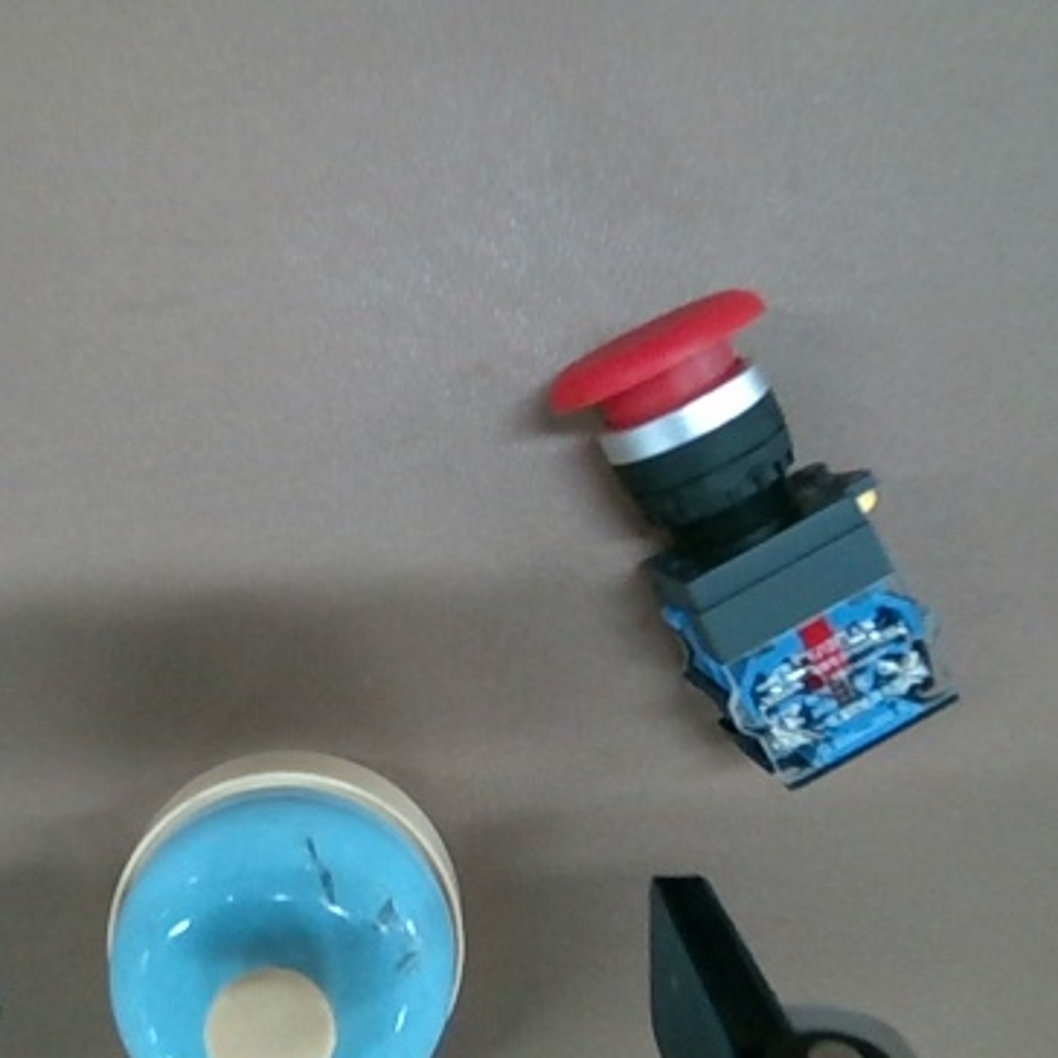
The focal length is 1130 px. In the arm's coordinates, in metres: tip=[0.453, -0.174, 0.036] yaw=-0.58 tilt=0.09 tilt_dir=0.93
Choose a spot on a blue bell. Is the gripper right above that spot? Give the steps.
Blue bell: pixel (289, 960)
Going straight down, the gripper lands at: (323, 865)
Offset right in the image ≈ -0.006 m
Offset up in the image ≈ -0.013 m
Image right, in the arm's axes = (cos(yaw), sin(yaw)) = (cos(-0.58), sin(-0.58)) = (0.836, -0.548)
Image up, in the arm's axes = (-sin(yaw), cos(yaw)) = (0.548, 0.836)
Move = offset right × image right + offset up × image up = -0.006 × (0.836, -0.548) + (-0.013) × (0.548, 0.836) = (-0.012, -0.008) m
Target = tip + move = (0.453, -0.174) + (-0.012, -0.008) = (0.441, -0.182) m
Length of the move = √((-0.012)² + (-0.008)²) = 0.014 m
Lined up (within 0.02 m)? 0.014 < 0.02, so yes
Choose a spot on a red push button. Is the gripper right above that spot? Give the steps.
Red push button: pixel (748, 556)
Going straight down, the gripper lands at: (323, 865)
Offset right in the image ≈ 0.069 m
Offset up in the image ≈ 0.049 m
Image right, in the arm's axes = (cos(yaw), sin(yaw)) = (cos(-0.58), sin(-0.58)) = (0.836, -0.548)
Image up, in the arm's axes = (-sin(yaw), cos(yaw)) = (0.548, 0.836)
Move = offset right × image right + offset up × image up = 0.069 × (0.836, -0.548) + 0.049 × (0.548, 0.836) = (0.085, 0.003) m
Target = tip + move = (0.453, -0.174) + (0.085, 0.003) = (0.538, -0.171) m
Length of the move = √(0.085² + 0.003²) = 0.085 m
Lined up (within 0.02 m)? 0.085 ≥ 0.02, so no
